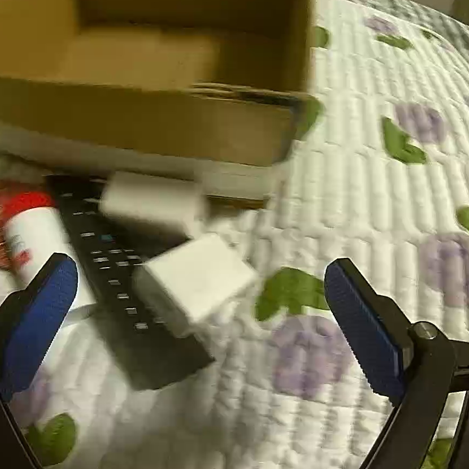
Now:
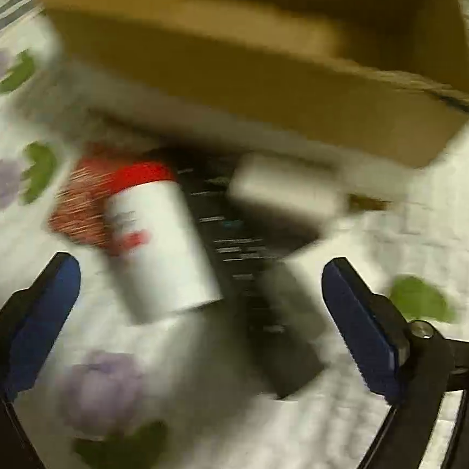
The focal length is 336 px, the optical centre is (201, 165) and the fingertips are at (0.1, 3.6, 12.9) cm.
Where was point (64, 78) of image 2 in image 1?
out of view
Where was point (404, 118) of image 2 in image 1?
[241, 125]
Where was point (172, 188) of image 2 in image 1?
[49, 212]
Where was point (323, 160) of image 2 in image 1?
[184, 170]
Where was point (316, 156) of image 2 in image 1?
[177, 168]
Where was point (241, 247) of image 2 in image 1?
[113, 257]
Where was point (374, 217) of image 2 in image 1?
[252, 216]
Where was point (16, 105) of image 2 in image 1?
out of view
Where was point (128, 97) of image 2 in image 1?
[15, 140]
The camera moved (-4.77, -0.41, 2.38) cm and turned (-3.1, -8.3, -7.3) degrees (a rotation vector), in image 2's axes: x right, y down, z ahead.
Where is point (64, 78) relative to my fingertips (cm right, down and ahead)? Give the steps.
In image 1: out of view, so can't triangulate
Depth ≈ 25.3 cm
Right of the camera ≈ -11.3 cm
Down from the camera ≈ -7.1 cm
From the fingertips = (right, down, depth) − fingertips = (-11.3, -7.1, 25.3) − (0.1, 3.6, 12.9) = (-11.4, -10.7, 12.4) cm
If I closed now, would that point be between the fingertips? no
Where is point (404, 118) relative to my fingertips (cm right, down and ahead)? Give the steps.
In image 1: (241, 125)
Lens distortion: too large to triangulate
Depth ≈ 11.7 cm
Right of the camera ≈ 8.2 cm
Down from the camera ≈ -1.9 cm
From the fingertips = (right, down, depth) − fingertips = (8.2, -1.9, 11.7) − (0.1, 3.6, 12.9) = (8.1, -5.5, -1.2) cm
If I closed now, would that point be between the fingertips? no
